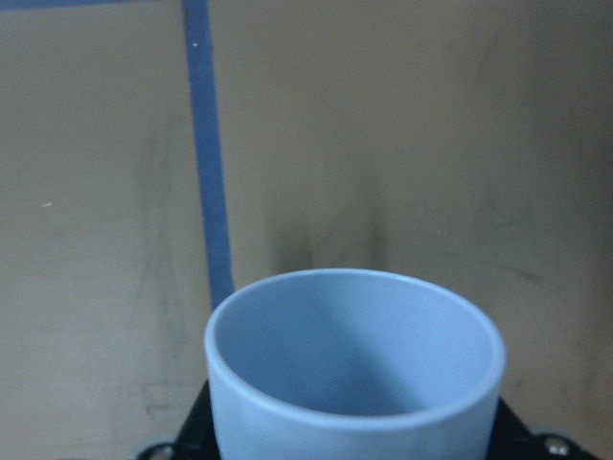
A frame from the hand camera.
Q1. Pixel (x=346, y=218) and pixel (x=210, y=437): which is further from the camera?
A1. Pixel (x=346, y=218).

Q2. Compute the depth of pixel (x=278, y=89) in camera coordinates.
A2. Around 6.9 inches.

Q3. What's the camera depth reading for pixel (x=350, y=64)?
A3. Around 6.9 inches.

Q4. How far does pixel (x=299, y=102) lie from the point of view of this shot?
A4. Around 6.9 inches.

Q5. Please determine how far apart pixel (x=346, y=218) and pixel (x=278, y=89) are.
A5. Around 2.3 inches.

Q6. Let me know the depth of pixel (x=561, y=430).
A6. Around 7.8 inches.

Q7. Report the depth value at pixel (x=29, y=48).
A7. Around 6.7 inches.

Q8. What is the true 3D distance from pixel (x=350, y=64) to pixel (x=299, y=102)?
A8. Around 1.0 inches.

